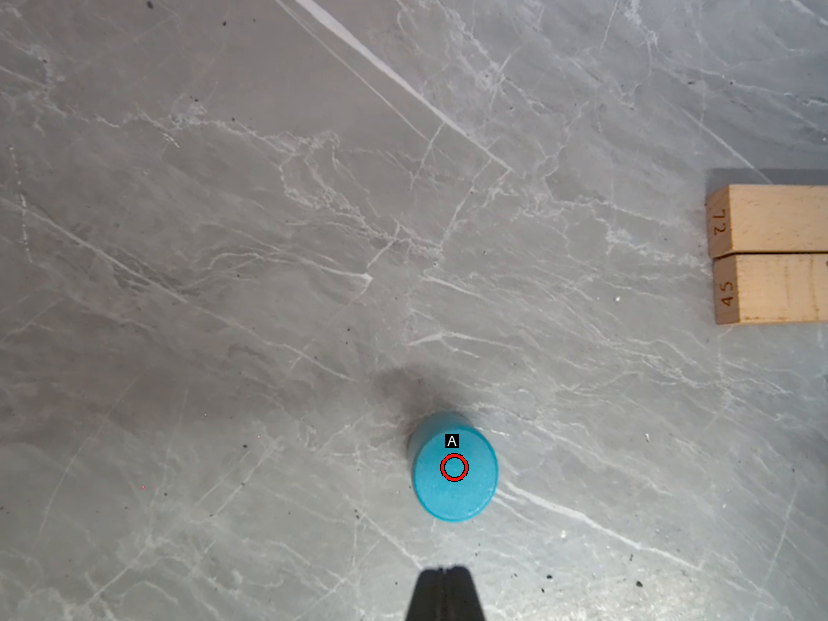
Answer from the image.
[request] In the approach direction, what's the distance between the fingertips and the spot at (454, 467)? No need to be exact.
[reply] 60 millimeters
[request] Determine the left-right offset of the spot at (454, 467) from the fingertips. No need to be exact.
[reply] right: 4 millimeters
